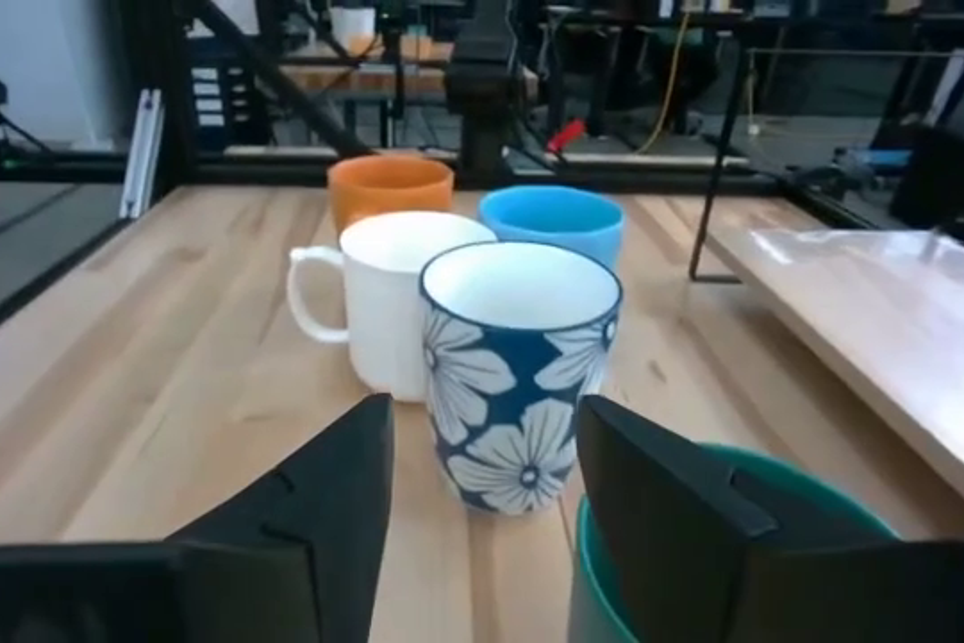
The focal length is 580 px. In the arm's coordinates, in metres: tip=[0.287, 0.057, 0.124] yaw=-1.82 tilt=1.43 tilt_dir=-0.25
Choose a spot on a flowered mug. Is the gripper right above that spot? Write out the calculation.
Flowered mug: pixel (522, 300)
Where the gripper would land: below the picture
Offset right in the picture ≈ 0.026 m
Offset up in the picture ≈ 0.155 m
Picture right, in the arm's axes = (cos(yaw), sin(yaw)) = (cos(-1.82), sin(-1.82)) = (-0.247, -0.969)
Picture up, in the arm's axes = (-sin(yaw), cos(yaw)) = (0.969, -0.247)
Move = offset right · picture right + offset up · picture up = 0.026 · (-0.247, -0.969) + 0.155 · (0.969, -0.247) = (0.144, -0.063) m
Goal = tip + move = (0.287, 0.057) + (0.144, -0.063) = (0.431, -0.006) m
Length of the move = √(0.144² + (-0.063)²) = 0.157 m
Lined up (within 0.02 m)? 0.157 ≥ 0.02, so no
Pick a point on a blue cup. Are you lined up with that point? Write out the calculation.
Blue cup: pixel (568, 217)
Where the gripper would land: below the picture
Offset right in the picture ≈ 0.073 m
Offset up in the picture ≈ 0.289 m
Picture right, in the arm's axes = (cos(yaw), sin(yaw)) = (cos(-1.82), sin(-1.82)) = (-0.247, -0.969)
Picture up, in the arm's axes = (-sin(yaw), cos(yaw)) = (0.969, -0.247)
Move = offset right · picture right + offset up · picture up = 0.073 · (-0.247, -0.969) + 0.289 · (0.969, -0.247) = (0.262, -0.142) m
Goal = tip + move = (0.287, 0.057) + (0.262, -0.142) = (0.549, -0.085) m
Length of the move = √(0.262² + (-0.142)²) = 0.298 m
Lined up (within 0.02 m)? 0.298 ≥ 0.02, so no
